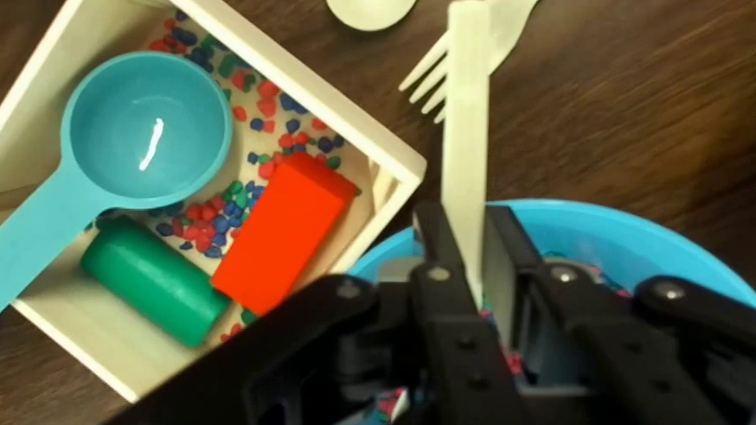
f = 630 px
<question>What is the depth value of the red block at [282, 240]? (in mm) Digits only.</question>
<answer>241</answer>
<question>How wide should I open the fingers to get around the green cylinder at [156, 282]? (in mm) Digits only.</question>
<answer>28</answer>
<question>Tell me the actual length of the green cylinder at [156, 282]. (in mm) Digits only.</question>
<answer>60</answer>
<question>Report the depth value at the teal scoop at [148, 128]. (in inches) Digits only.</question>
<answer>9.9</answer>
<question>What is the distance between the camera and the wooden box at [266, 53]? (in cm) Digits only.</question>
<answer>22.1</answer>
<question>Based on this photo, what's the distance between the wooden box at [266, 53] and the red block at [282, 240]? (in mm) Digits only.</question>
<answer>70</answer>
